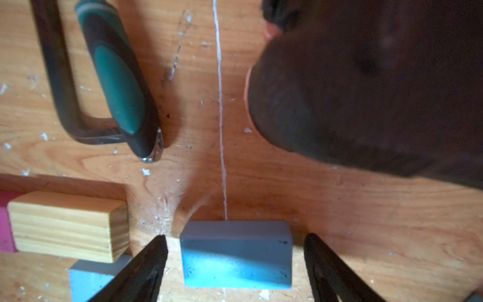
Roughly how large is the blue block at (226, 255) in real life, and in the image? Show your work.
Actual size: about 5.6 cm
Edge pixels: (181, 255), (292, 255)
Size in the image = 292 - 181 = 111 px
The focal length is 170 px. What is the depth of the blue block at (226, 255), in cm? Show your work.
Distance = focal length * actual size / size in the image = 170 * 5.6 / 111 = 8.6 cm
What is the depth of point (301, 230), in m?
0.096
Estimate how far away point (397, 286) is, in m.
0.096
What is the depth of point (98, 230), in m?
0.091
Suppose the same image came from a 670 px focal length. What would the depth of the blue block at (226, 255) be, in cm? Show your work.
Distance = focal length * actual size / size in the image = 670 * 5.6 / 111 = 33.8 cm
